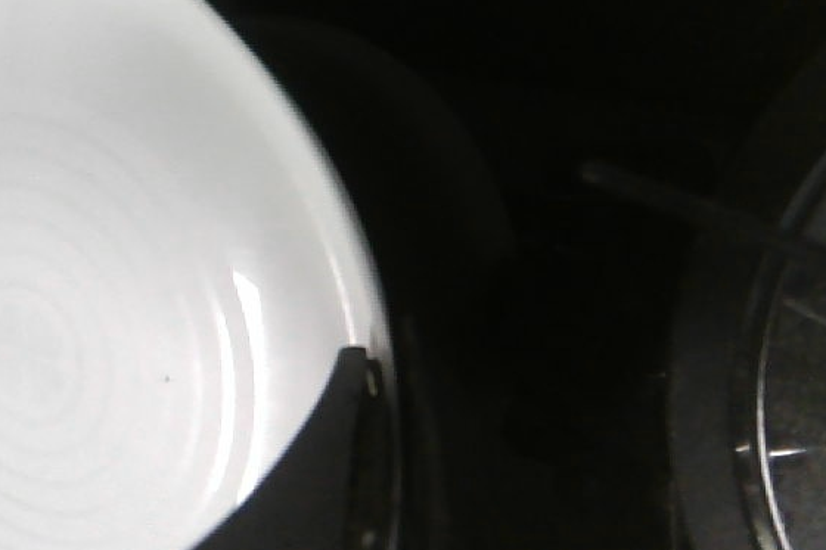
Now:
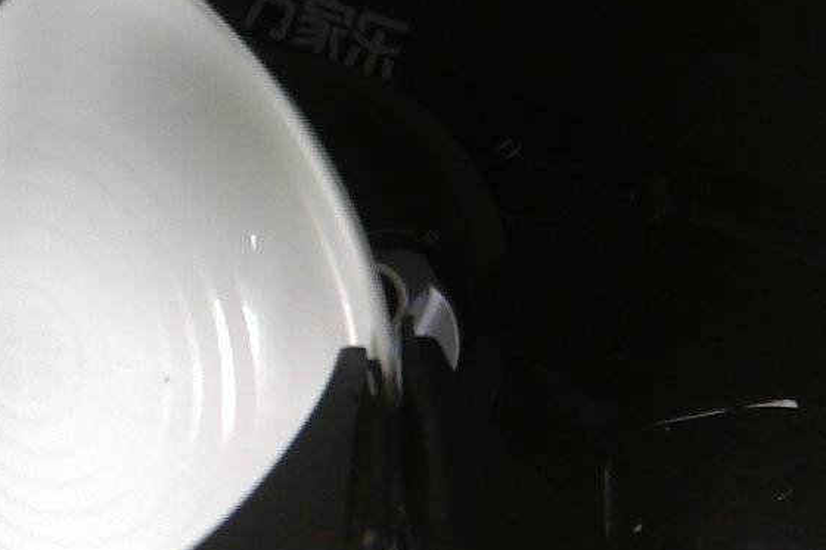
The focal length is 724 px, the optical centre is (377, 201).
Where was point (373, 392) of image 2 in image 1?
on the gripper
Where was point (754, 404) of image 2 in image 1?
out of view
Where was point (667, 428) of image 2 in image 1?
out of view
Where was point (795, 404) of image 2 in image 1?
out of view
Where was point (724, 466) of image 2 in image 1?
out of view
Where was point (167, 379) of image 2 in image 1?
moved
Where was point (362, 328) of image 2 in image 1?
moved
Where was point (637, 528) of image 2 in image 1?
out of view
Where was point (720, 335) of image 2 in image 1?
out of view
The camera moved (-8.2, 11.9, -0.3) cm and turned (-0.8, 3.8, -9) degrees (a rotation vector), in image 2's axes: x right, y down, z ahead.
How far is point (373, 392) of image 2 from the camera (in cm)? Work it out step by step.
Match in image 1: it moves with the camera, so can't triangulate
Estimated depth ≈ 9.5 cm
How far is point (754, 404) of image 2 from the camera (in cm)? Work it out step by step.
Match in image 1: out of view, so can't triangulate
Estimated depth ≈ 16.7 cm
